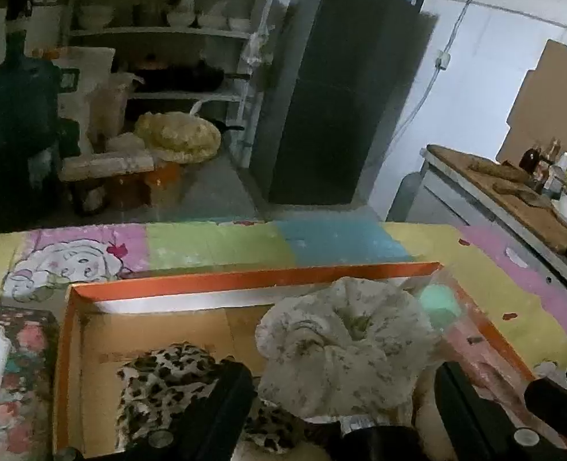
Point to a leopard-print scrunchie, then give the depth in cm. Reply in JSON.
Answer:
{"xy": [161, 381], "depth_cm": 15.5}

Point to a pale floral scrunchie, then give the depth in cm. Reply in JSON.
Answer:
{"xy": [343, 341], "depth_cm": 15.2}

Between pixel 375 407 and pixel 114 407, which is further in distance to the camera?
pixel 114 407

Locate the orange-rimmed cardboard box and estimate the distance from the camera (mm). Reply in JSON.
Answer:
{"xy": [257, 277], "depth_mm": 242}

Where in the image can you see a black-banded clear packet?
[383, 453]

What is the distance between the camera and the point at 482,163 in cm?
104.1

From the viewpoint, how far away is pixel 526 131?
1227 mm

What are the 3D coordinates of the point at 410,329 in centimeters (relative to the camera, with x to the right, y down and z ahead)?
(6.5, 5.1, 16.9)

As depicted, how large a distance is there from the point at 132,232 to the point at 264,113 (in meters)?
1.876

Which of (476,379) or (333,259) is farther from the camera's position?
(333,259)

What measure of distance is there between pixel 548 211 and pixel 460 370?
112.5cm

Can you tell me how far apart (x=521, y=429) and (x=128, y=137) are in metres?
1.232

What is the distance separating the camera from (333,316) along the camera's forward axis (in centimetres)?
16.7

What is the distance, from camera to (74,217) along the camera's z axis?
78.2cm

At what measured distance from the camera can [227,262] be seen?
29.8cm

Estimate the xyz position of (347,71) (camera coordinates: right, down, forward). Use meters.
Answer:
(0.304, -0.851, 1.712)

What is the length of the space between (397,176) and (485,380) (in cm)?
205.2

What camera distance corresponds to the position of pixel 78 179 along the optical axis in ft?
2.511

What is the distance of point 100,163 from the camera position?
0.789 meters

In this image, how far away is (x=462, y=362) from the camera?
171 mm

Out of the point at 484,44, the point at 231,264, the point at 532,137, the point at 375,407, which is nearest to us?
the point at 375,407
